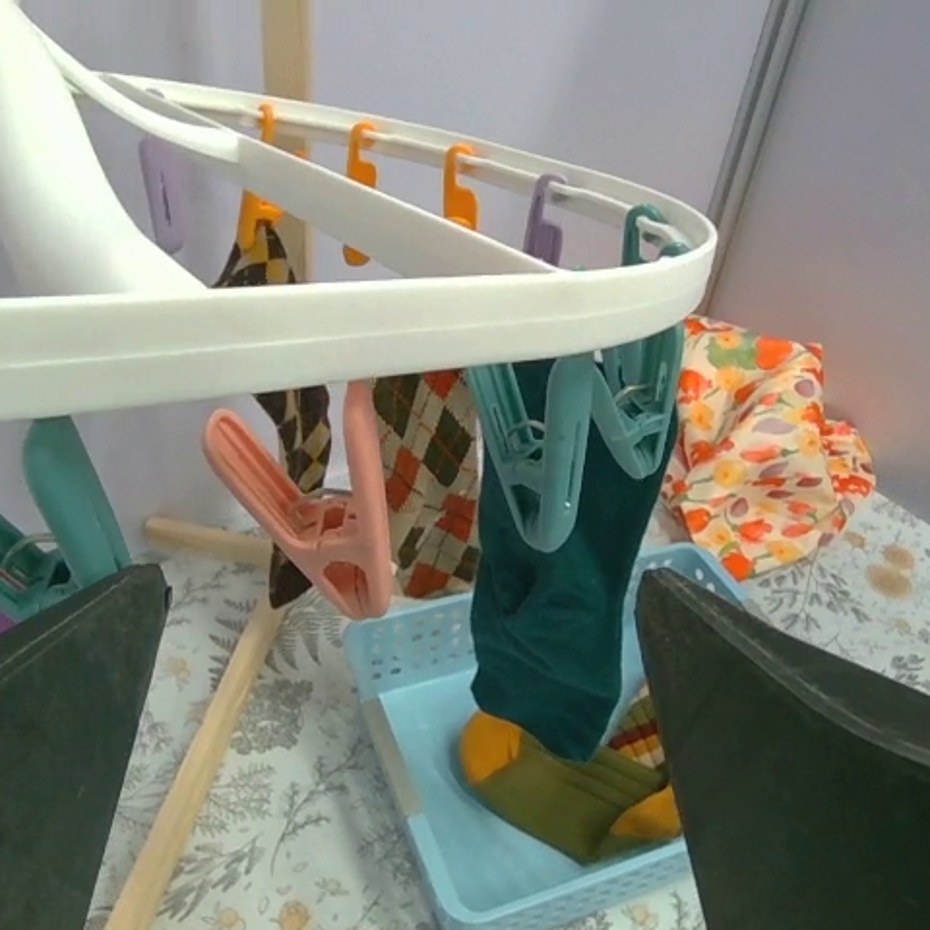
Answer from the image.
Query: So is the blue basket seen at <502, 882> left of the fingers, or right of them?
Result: right
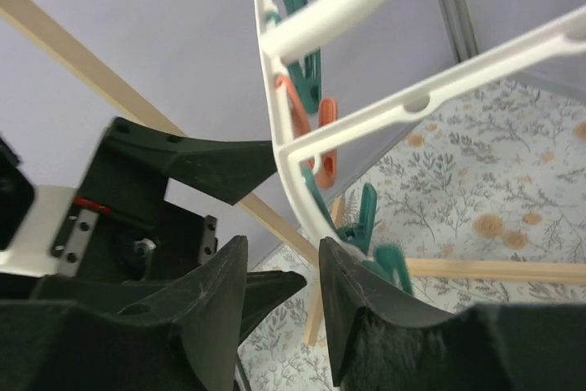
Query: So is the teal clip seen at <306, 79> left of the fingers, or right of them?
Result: right
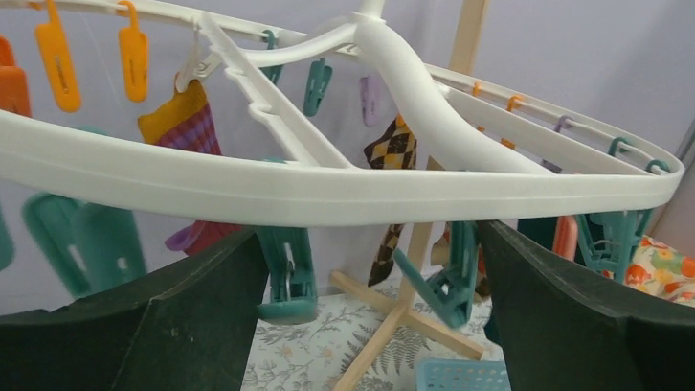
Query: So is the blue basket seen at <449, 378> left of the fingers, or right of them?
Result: right
